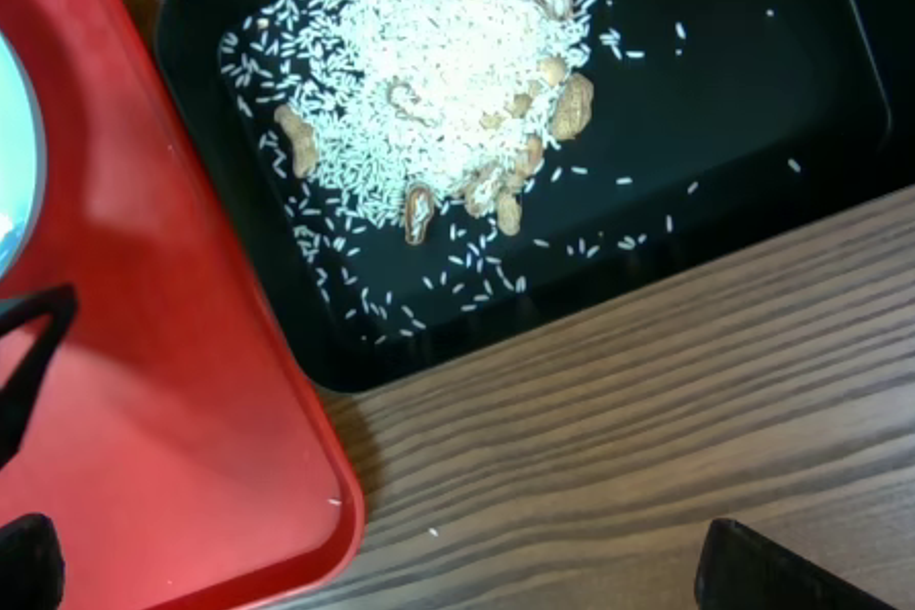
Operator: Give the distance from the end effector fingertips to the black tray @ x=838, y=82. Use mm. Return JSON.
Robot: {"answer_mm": 277}
